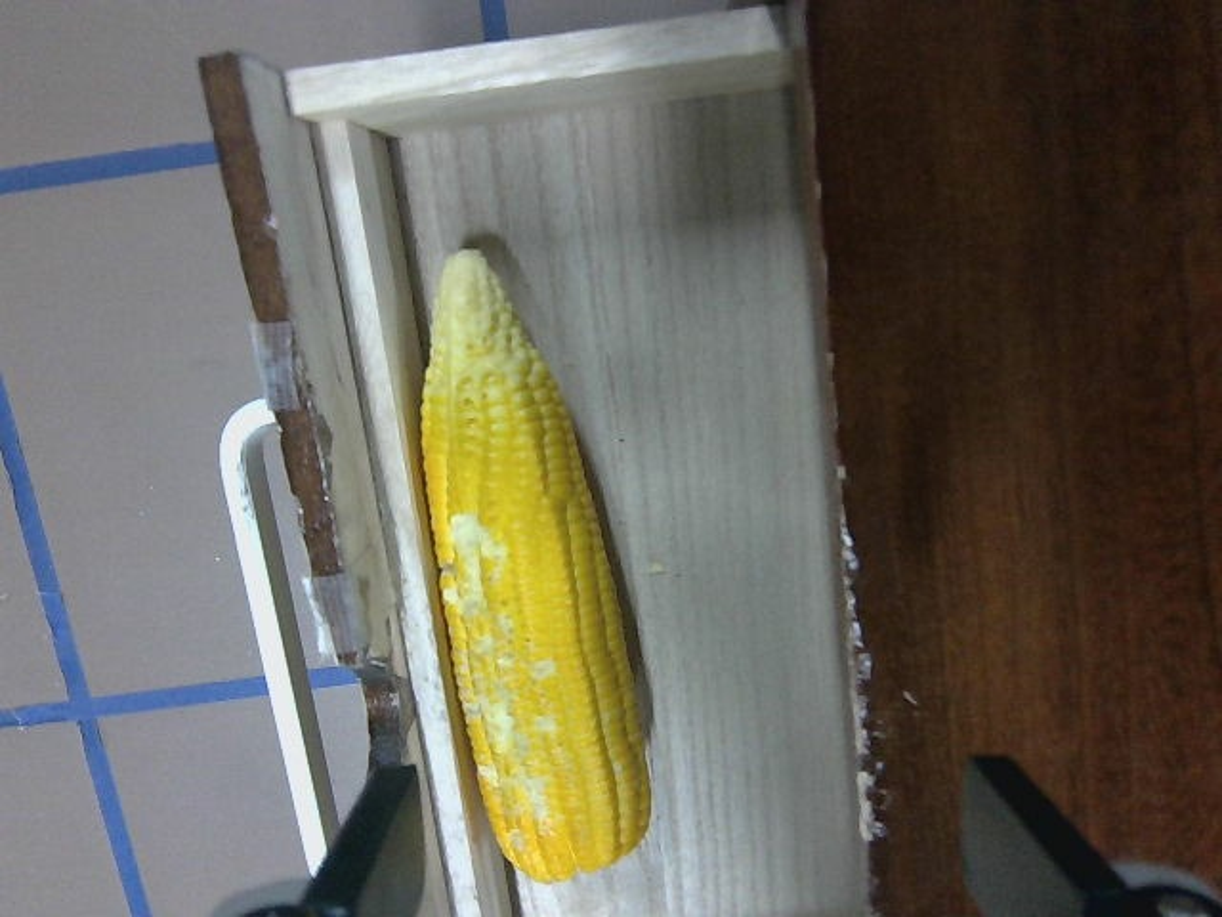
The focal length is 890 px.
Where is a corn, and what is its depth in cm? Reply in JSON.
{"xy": [535, 650], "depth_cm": 25.7}
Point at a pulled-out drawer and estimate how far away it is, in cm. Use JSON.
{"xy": [726, 381], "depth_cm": 29.2}
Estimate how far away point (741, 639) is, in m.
0.311
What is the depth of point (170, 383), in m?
0.398
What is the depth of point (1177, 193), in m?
0.184
